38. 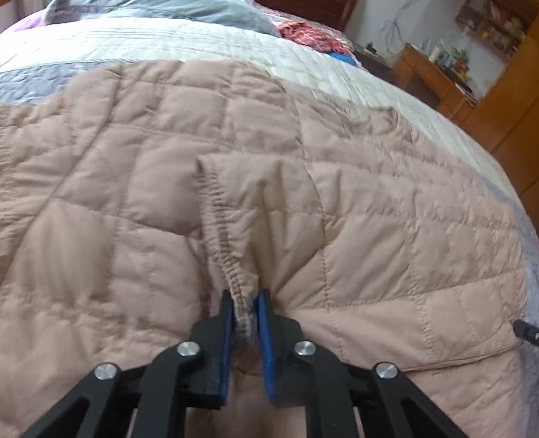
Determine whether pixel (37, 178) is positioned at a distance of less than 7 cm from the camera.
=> No.
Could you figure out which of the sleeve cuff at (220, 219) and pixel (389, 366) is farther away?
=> Of the sleeve cuff at (220, 219) and pixel (389, 366), the one sitting further away is the sleeve cuff at (220, 219).
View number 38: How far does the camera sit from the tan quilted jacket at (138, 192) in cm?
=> The distance between the lens and the tan quilted jacket at (138, 192) is 11.7 cm.
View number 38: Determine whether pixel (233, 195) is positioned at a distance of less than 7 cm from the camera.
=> No.
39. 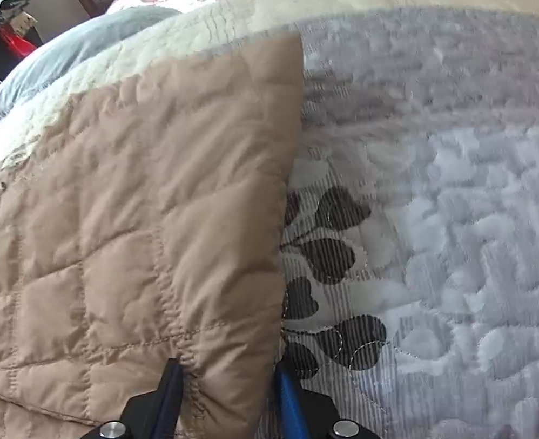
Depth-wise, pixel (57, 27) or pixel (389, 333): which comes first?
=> Checking pixel (57, 27) against pixel (389, 333), the one with less depth is pixel (389, 333).
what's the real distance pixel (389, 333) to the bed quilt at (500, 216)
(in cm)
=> The actual distance between pixel (389, 333) and the bed quilt at (500, 216) is close to 7.6 cm.
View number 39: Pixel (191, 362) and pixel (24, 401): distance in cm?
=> The distance of pixel (191, 362) from pixel (24, 401) is about 10.9 cm.
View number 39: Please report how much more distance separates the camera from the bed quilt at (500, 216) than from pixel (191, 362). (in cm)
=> The extra depth of the bed quilt at (500, 216) over pixel (191, 362) is 2.0 cm.
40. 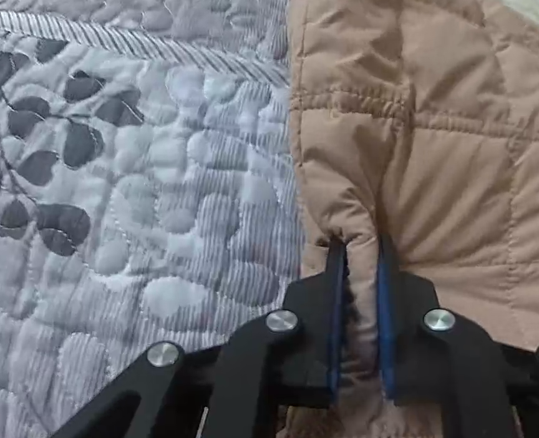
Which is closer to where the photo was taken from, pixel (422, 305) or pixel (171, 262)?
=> Measured from the camera, the closer of pixel (422, 305) and pixel (171, 262) is pixel (422, 305).
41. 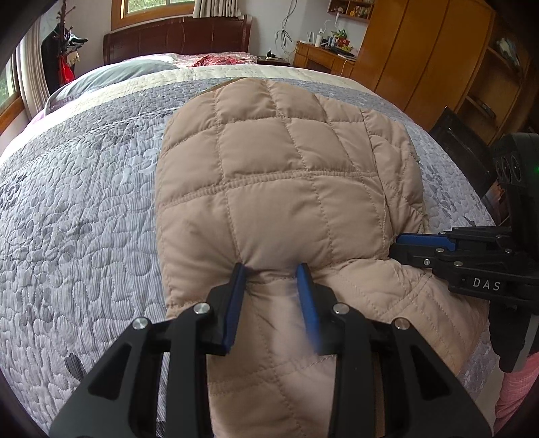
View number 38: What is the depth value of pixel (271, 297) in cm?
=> The distance between the lens and pixel (271, 297) is 11.6 cm.
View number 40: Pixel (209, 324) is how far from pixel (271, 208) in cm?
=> Measured point to point, pixel (271, 208) and pixel (209, 324) are 5.1 cm apart.
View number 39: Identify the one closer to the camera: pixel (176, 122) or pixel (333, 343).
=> Of pixel (176, 122) and pixel (333, 343), the one in front from the camera's view is pixel (333, 343).
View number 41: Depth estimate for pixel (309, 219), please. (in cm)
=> Measured from the camera, pixel (309, 219) is 12.3 cm away.
